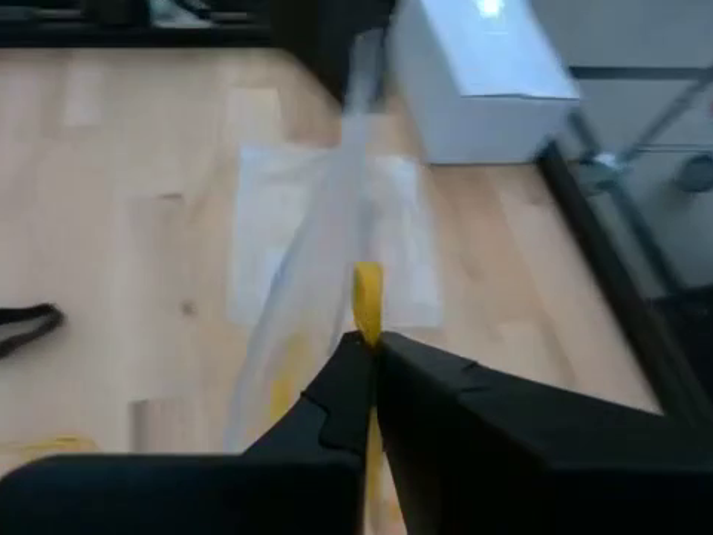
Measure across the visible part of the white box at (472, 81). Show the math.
Actual size ≈ 15.3 cm
Endpoints: (397, 81), (572, 81)
Size in the image = 572 - 397 = 175 px
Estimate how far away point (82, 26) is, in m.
0.424
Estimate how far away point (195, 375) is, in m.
0.307
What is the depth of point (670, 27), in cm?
207.2
